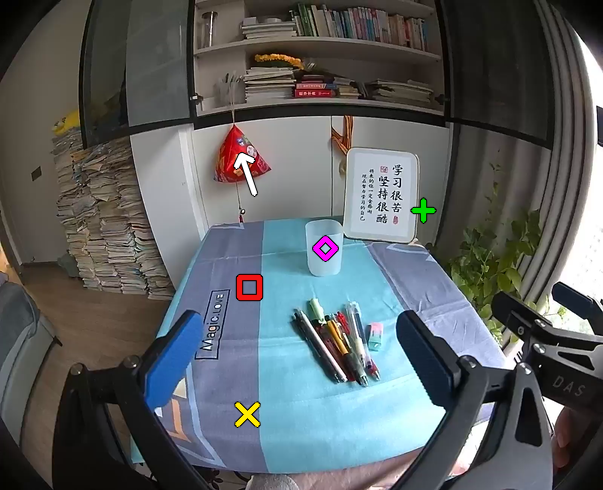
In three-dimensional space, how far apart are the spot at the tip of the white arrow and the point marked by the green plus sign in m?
around 0.792 metres
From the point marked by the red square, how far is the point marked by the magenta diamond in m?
around 0.165 metres
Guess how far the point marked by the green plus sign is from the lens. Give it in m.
around 0.931 metres
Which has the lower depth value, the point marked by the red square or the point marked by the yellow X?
the point marked by the yellow X
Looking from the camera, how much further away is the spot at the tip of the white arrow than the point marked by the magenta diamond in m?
around 0.239 metres
